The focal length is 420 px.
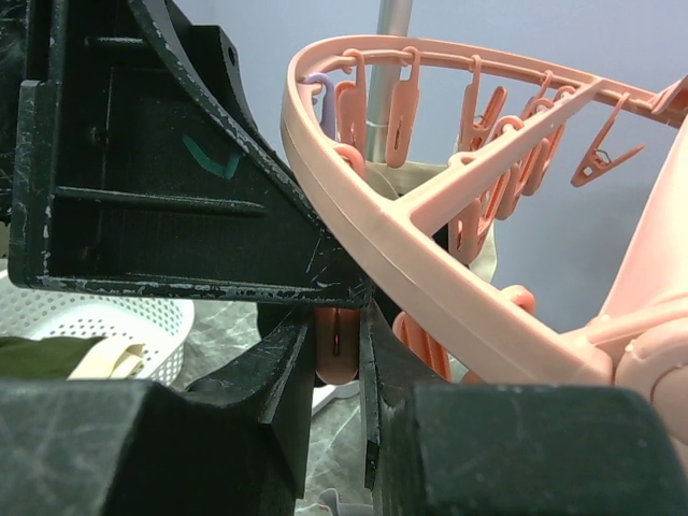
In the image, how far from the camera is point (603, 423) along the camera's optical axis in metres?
0.033

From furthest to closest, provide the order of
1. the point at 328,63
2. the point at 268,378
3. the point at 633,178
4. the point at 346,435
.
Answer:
the point at 633,178 > the point at 328,63 > the point at 268,378 > the point at 346,435

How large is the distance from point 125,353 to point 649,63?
1.931ft

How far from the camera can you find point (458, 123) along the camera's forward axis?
48.2cm

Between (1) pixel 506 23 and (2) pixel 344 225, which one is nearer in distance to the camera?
(2) pixel 344 225

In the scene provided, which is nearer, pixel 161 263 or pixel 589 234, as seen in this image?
pixel 161 263

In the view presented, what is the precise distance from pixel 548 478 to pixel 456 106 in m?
0.498

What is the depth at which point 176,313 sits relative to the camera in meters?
0.489

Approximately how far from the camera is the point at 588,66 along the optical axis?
0.376 meters

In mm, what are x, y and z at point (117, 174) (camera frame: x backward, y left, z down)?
(-113, 64, -22)

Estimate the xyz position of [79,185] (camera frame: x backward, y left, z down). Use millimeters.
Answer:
(-106, 69, -18)

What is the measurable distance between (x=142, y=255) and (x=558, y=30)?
0.413 m

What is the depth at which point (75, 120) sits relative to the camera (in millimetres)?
105

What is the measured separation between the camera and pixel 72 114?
104 millimetres

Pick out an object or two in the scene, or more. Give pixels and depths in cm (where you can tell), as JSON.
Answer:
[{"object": "pink clip peg", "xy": [335, 342], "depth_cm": 10.2}, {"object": "ring", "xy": [430, 259]}]

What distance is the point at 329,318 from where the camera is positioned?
0.126m

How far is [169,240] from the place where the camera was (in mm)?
114

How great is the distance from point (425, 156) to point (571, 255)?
207 millimetres
